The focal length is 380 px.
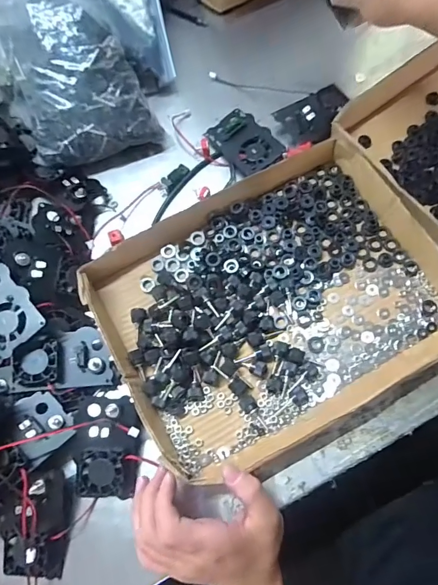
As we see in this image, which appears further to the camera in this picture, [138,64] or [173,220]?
[138,64]

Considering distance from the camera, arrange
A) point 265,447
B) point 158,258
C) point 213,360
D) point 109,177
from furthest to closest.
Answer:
point 109,177 > point 158,258 > point 213,360 > point 265,447

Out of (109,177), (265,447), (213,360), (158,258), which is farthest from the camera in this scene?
(109,177)

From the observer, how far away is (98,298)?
0.408m

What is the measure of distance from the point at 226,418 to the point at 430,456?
29.9 cm

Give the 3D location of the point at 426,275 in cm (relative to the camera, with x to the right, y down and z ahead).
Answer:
(21.2, -1.6, 37.3)

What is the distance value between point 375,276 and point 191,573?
31.4cm

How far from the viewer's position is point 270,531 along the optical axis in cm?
29.4

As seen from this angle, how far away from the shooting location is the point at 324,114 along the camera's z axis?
17.64 inches

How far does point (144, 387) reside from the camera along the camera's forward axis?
368mm

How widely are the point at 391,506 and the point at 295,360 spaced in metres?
0.253

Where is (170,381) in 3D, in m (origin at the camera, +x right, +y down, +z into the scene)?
(-0.043, 0.084, 0.356)

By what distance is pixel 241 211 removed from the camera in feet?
1.372

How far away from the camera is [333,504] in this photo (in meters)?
0.449

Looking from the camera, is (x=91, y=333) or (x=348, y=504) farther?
(x=348, y=504)

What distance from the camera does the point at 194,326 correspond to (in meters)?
0.370

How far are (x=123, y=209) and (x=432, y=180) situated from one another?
1.130 feet

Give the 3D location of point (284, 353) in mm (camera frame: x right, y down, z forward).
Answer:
(64, 60, 359)

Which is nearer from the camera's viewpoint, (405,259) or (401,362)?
(401,362)

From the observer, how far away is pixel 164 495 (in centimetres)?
28.7

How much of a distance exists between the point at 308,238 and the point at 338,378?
0.149m

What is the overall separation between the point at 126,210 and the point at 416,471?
0.476 metres

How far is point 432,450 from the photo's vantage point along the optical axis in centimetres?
46.4
